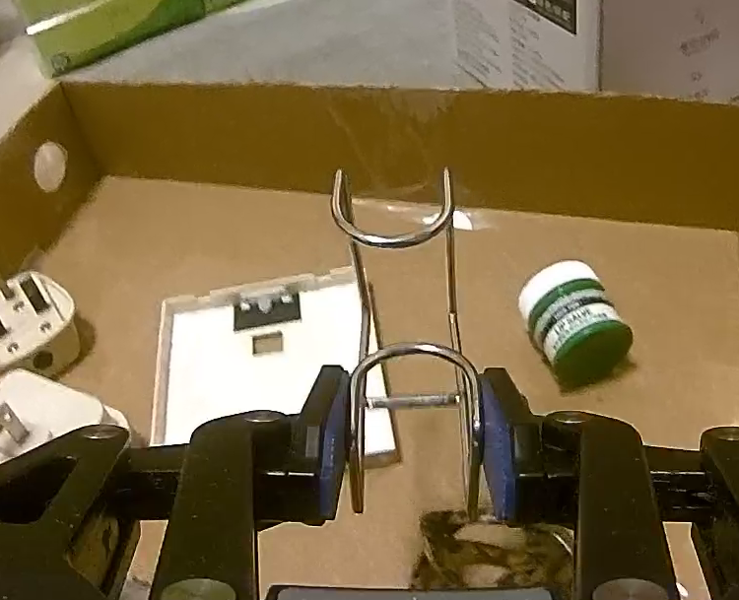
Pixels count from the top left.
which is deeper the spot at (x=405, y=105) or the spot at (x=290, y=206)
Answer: the spot at (x=290, y=206)
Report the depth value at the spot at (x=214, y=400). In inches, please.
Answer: 10.7 inches
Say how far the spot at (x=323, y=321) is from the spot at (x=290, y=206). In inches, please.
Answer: 3.1 inches
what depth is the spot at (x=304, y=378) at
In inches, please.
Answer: 10.8 inches
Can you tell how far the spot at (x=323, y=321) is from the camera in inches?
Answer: 11.4 inches
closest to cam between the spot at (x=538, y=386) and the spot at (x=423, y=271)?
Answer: the spot at (x=538, y=386)
